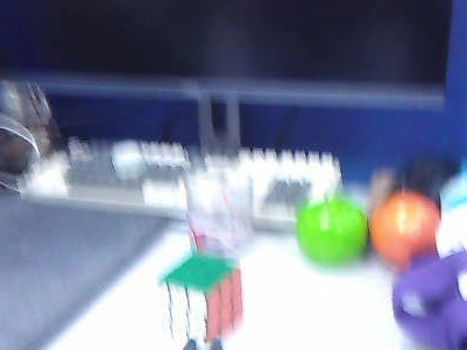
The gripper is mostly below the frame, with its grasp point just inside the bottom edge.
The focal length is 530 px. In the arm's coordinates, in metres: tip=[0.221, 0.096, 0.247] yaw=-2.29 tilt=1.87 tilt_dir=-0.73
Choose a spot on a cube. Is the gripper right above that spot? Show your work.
Cube: pixel (205, 297)
Where the gripper would land: below the picture
Gap right in the picture ≈ -0.039 m
Gap up in the picture ≈ 0.304 m
Picture right, in the arm's axes = (cos(yaw), sin(yaw)) = (cos(-2.29), sin(-2.29)) = (-0.659, -0.752)
Picture up, in the arm's axes = (-sin(yaw), cos(yaw)) = (0.752, -0.659)
Move = gap right * picture right + gap up * picture up = -0.039 * (-0.659, -0.752) + 0.304 * (0.752, -0.659) = (0.254, -0.171) m
New position = tip + move = (0.221, 0.096) + (0.254, -0.171) = (0.475, -0.075) m
Length of the move = sqrt(0.254^2 + (-0.171)^2) = 0.306 m
Lined up (within 0.02 m)? 0.306 >= 0.02, so no
